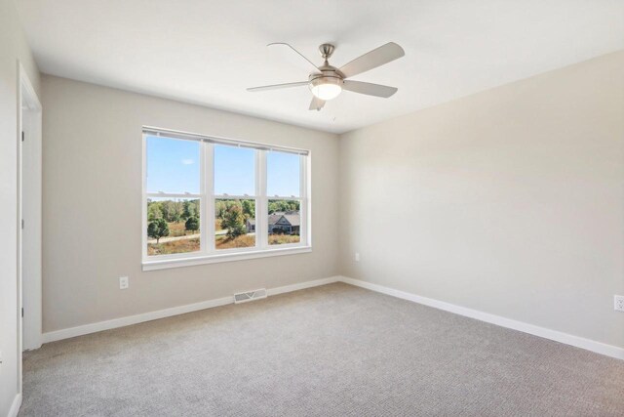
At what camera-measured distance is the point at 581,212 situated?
105 inches

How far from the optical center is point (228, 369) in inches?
91.7

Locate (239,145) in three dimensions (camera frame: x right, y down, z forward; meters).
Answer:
(-0.96, -0.84, 4.11)

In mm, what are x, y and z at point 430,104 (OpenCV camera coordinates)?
(1401, -1234, 3684)

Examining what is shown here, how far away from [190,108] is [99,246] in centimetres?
177

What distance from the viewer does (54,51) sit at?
2428 millimetres

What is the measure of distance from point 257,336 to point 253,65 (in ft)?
8.01

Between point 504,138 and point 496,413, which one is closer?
point 496,413

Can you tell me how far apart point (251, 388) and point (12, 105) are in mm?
2271

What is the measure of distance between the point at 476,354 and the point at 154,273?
3216 millimetres

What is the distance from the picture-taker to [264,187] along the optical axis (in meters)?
4.38

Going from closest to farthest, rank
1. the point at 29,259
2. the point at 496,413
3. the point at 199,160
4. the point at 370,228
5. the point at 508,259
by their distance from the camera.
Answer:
the point at 496,413
the point at 29,259
the point at 508,259
the point at 199,160
the point at 370,228

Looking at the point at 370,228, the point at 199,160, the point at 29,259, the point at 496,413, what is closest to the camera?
the point at 496,413

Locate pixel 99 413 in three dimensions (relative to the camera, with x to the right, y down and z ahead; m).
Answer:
(-1.24, 1.20, 1.83)

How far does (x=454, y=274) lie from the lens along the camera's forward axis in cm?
358

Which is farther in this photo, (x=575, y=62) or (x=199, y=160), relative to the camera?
(x=199, y=160)

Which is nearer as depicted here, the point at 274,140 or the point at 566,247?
the point at 566,247

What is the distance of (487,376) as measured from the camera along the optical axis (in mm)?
2213

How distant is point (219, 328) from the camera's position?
10.2 feet

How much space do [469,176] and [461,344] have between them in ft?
5.77

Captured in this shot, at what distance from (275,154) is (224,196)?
1.00m

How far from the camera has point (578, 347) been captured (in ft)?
8.76

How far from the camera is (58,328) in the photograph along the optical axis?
9.36 feet
